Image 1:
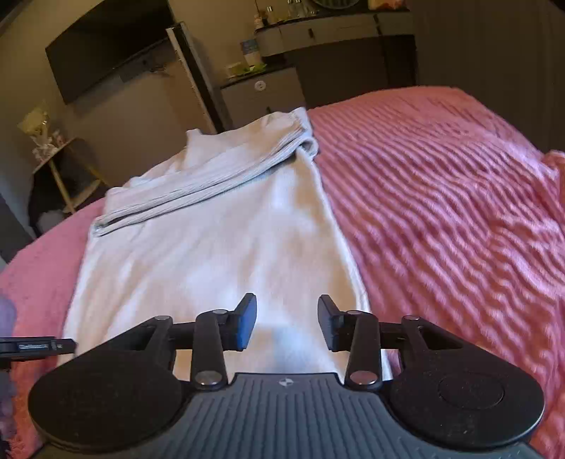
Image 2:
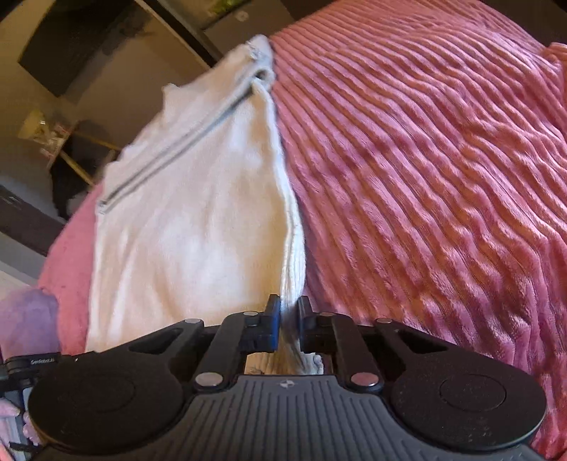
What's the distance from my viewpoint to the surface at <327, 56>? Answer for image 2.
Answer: 25.1 cm.
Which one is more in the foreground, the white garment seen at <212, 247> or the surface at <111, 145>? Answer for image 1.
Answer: The white garment seen at <212, 247>.
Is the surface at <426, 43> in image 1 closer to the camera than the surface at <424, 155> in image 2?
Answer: No.
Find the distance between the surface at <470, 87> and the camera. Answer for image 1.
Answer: 85.2 cm.
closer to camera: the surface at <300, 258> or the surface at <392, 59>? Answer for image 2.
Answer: The surface at <300, 258>.
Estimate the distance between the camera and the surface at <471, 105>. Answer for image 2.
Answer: 14.4 cm.
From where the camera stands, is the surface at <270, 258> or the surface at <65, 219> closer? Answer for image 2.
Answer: The surface at <270, 258>.
